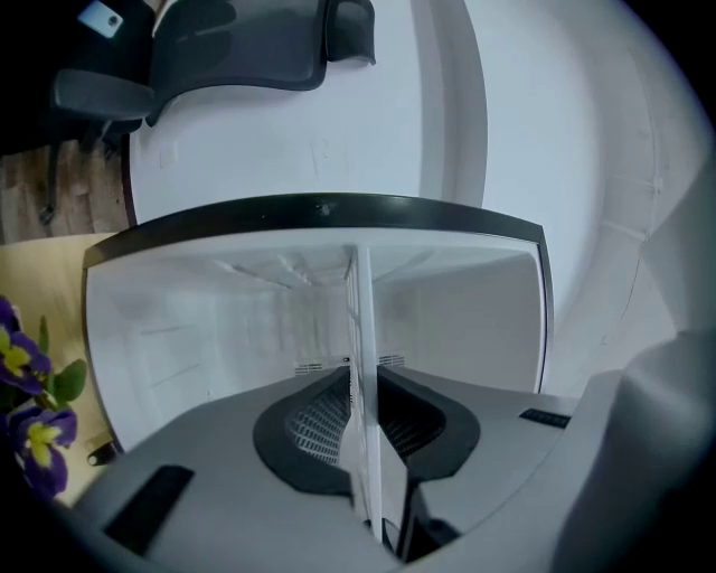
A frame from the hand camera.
Can you measure the surface at (300, 215) to the surface at (208, 215)? Answer in a sentence.
From the surface at (300, 215) to the surface at (208, 215) it is 0.052 m.

Is the separation between the surface at (380, 337) and the camera under 0.6 m? Yes or no?
Yes.

Need the camera-distance difference: the surface at (484, 312) minus the surface at (300, 215). Answer in a sentence.
The depth of the surface at (484, 312) minus the depth of the surface at (300, 215) comes out to 0.080 m.

please estimate depth for the surface at (478, 189)
Answer in a sentence.
The distance from the camera to the surface at (478, 189) comes out to 0.433 m.

